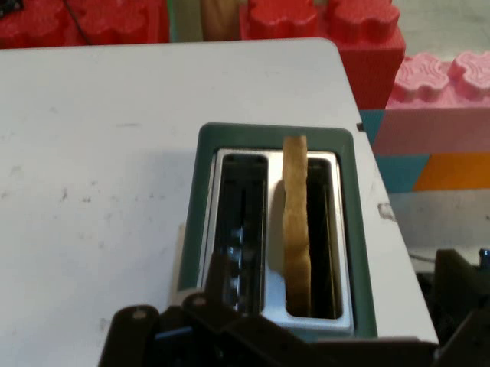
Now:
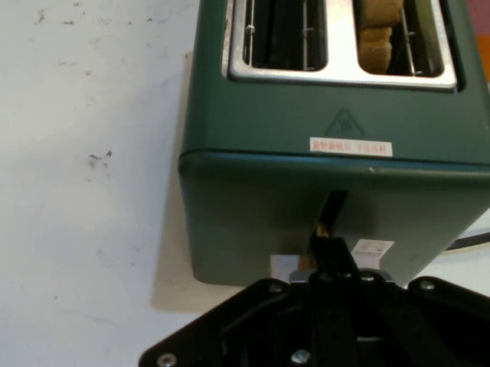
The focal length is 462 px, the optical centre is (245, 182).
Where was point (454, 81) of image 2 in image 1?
[351, 324]
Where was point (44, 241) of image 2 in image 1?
out of view
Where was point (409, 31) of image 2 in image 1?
[329, 265]
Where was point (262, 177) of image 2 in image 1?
out of view
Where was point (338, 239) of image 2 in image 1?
out of view
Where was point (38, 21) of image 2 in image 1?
[62, 198]
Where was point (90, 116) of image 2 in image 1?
[101, 284]
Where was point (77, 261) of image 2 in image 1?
out of view
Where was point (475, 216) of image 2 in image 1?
out of view
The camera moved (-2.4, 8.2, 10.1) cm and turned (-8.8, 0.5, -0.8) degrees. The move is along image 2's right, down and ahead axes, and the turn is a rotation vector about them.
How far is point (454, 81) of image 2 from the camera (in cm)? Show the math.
In image 1: (351, 324)
Lens distortion: small
Without the rotation = (351, 324) rotated by (8.8, -0.5, 0.8) degrees = (342, 250)
Parallax in y = 250 - 81 = 169 px
Pixels from centre = 250 - 182 = 68 px
Depth = (focal length * move down - pixels from centre * move ahead) / parallax = (462 * 8.2 - 68 * 10.1) / 169 = (3788.4 - 686.8) / 169 = 3101.6 / 169 = 18.4 cm
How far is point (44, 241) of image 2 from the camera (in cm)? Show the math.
In image 1: out of view, so can't triangulate
Estimated depth ~ 32.5 cm
